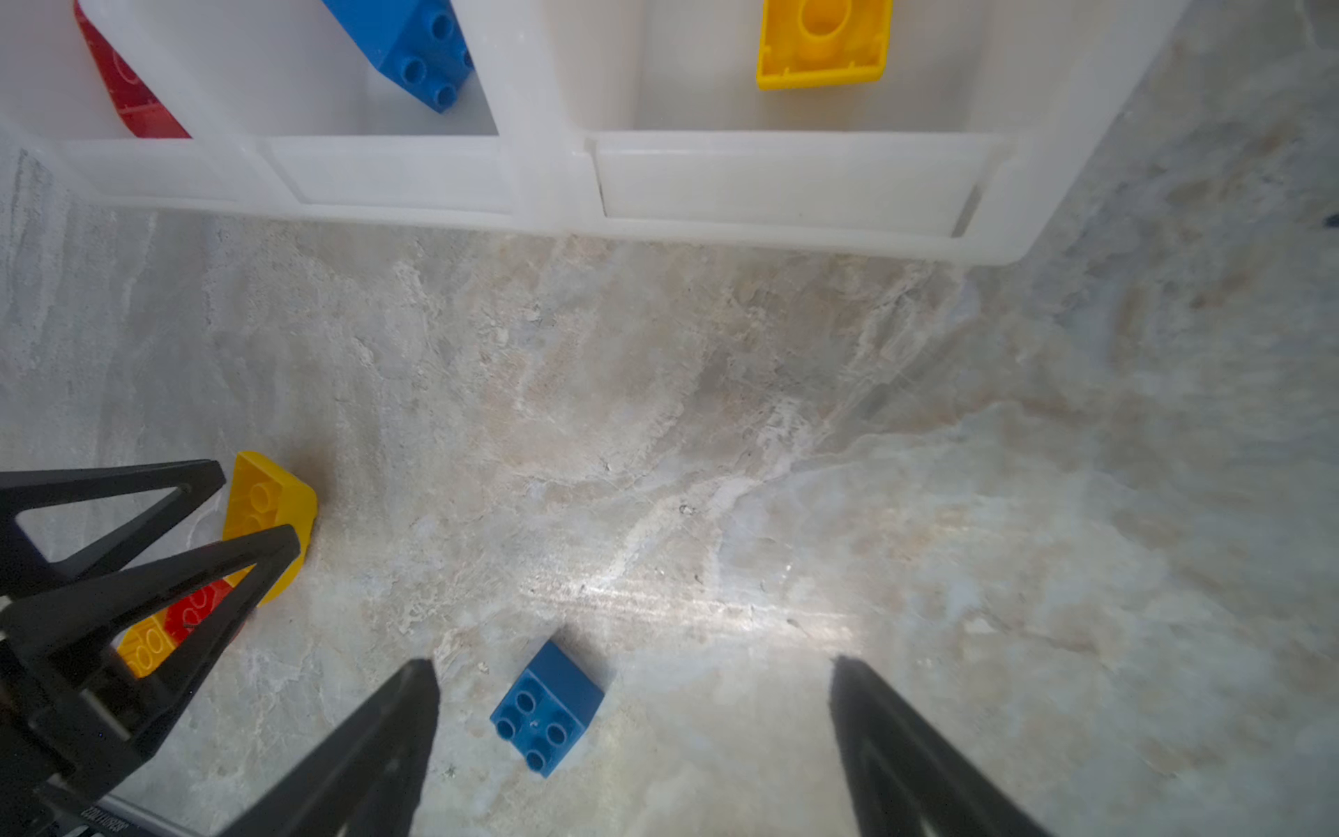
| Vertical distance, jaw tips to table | 3 in |
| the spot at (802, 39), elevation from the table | 1 in |
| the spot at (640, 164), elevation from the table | 2 in |
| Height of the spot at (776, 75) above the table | 1 in |
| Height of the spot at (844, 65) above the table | 1 in |
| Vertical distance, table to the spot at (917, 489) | 0 in |
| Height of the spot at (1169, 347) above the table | 0 in |
